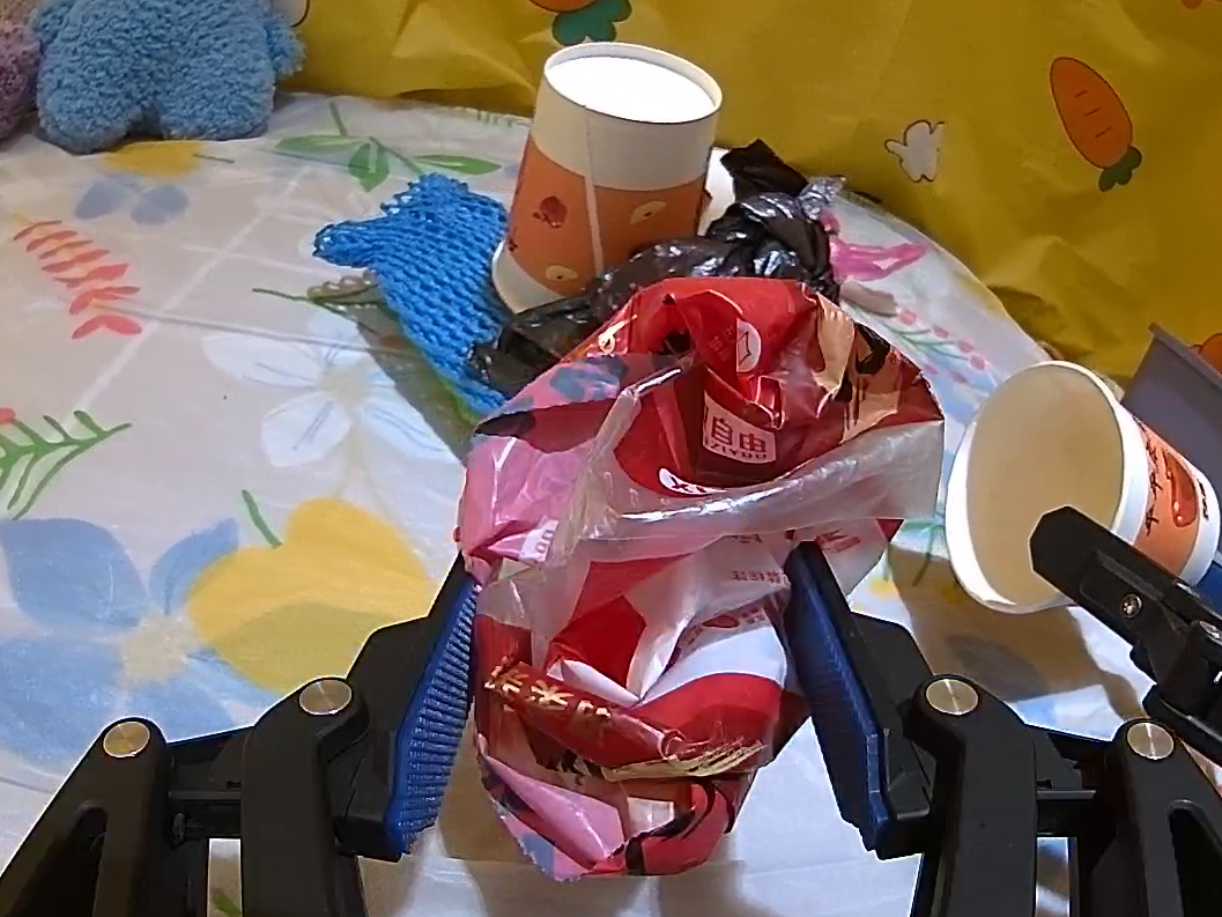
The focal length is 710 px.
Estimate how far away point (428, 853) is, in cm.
11.4
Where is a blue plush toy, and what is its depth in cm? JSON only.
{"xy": [175, 44], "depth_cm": 32.3}
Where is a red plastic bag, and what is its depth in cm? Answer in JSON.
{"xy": [637, 497], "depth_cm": 9.5}
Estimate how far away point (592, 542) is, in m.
0.093
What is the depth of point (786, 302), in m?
0.100
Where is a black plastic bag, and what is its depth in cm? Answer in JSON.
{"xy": [772, 231], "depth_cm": 22.0}
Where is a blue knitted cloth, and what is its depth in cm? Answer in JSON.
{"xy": [431, 242], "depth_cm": 24.8}
